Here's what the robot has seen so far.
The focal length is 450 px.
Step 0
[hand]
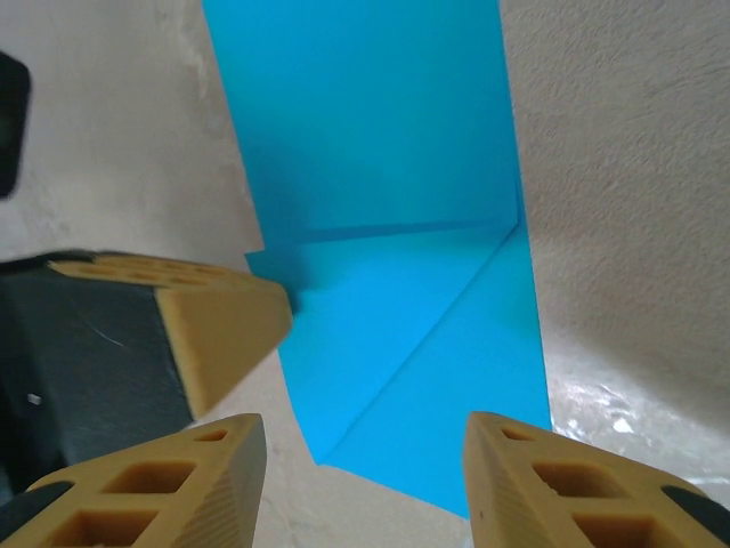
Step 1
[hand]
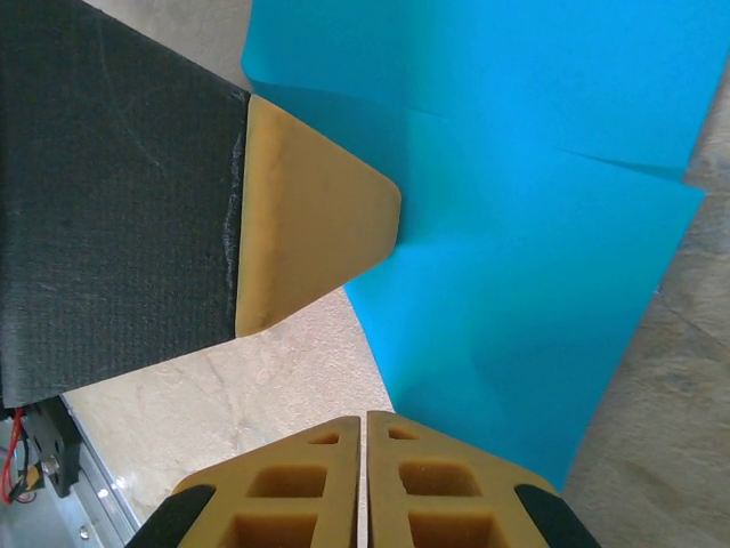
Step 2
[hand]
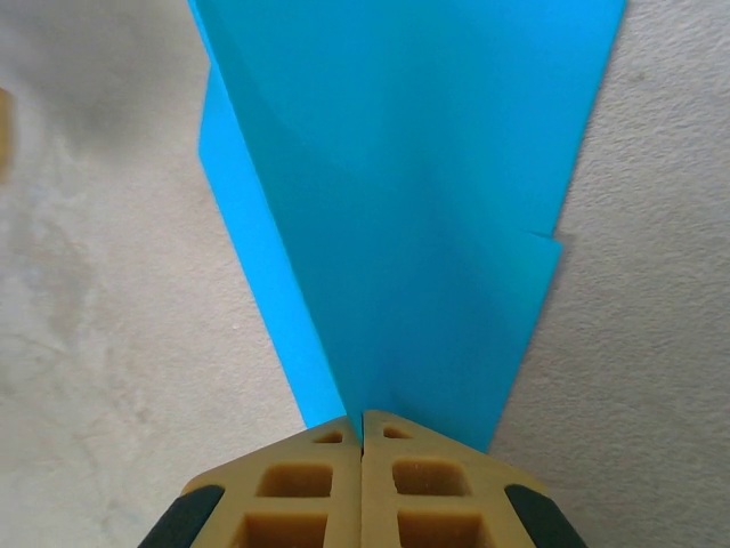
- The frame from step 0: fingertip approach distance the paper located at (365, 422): 5.3 cm
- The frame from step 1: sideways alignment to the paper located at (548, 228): Right 3.1 cm
